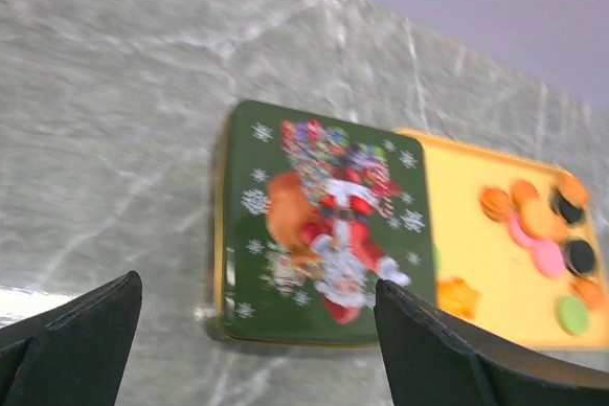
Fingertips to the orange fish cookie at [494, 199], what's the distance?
15.6 inches
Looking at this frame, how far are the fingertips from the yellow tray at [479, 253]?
14.2 inches
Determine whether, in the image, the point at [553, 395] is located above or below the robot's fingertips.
below
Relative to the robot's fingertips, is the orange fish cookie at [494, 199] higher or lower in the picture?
higher
